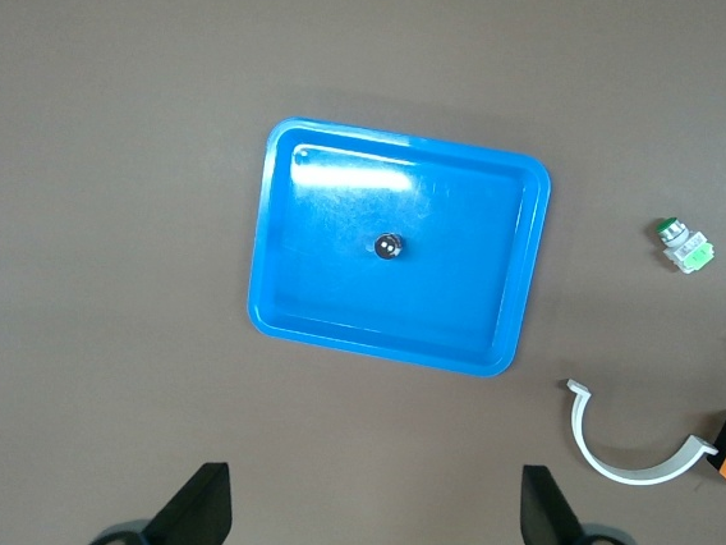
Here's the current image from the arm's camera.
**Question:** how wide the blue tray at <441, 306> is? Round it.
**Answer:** Approximately 33 cm.

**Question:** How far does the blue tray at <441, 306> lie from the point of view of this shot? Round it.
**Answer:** Approximately 62 cm.

